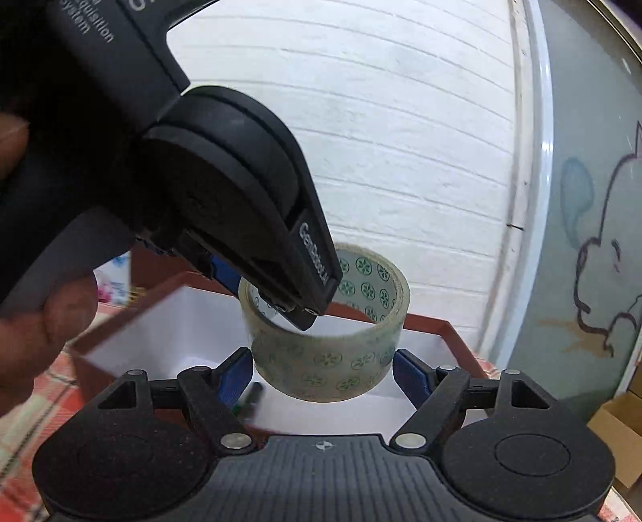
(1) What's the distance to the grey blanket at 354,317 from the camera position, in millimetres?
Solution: I'd need a view that shows the grey blanket, and this one doesn't.
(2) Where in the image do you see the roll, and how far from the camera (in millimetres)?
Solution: 329,353, 104 mm
